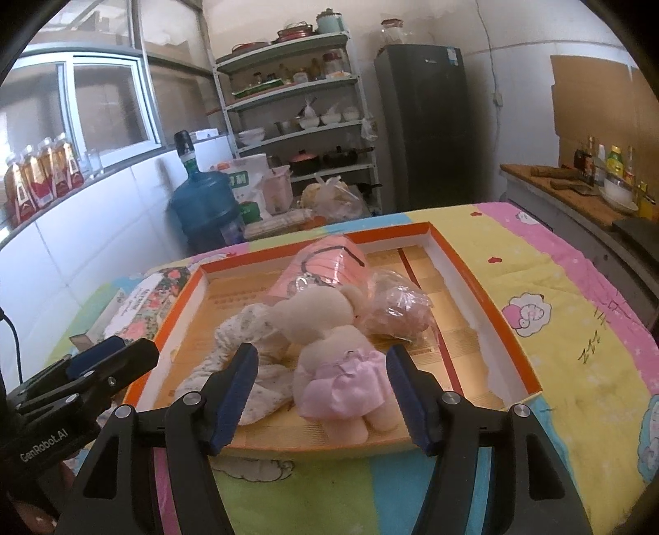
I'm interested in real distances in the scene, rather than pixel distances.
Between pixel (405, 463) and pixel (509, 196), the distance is 112.0 cm.
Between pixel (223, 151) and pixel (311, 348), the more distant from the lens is pixel (223, 151).
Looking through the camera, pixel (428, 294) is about 22.4 cm away.
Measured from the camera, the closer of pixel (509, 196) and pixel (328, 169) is pixel (509, 196).
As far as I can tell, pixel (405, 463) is 11.5 cm from the camera.
